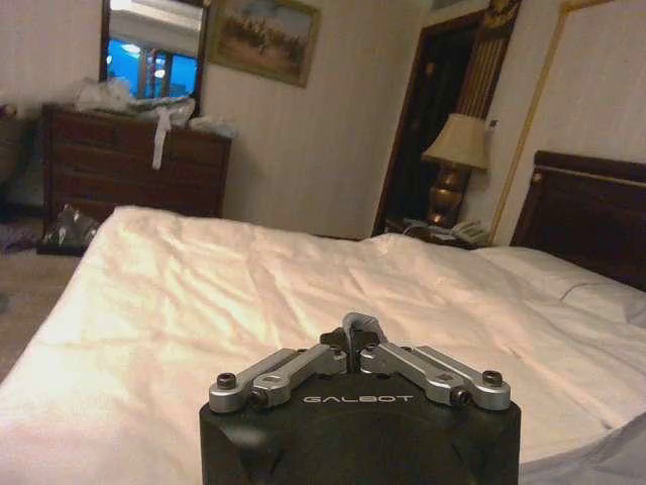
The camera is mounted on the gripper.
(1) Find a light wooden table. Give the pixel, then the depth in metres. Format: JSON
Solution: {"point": null, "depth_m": null}
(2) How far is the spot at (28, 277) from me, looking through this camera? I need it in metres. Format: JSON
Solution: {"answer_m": 2.2}
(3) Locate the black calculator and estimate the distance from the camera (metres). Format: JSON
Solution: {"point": null, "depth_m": null}
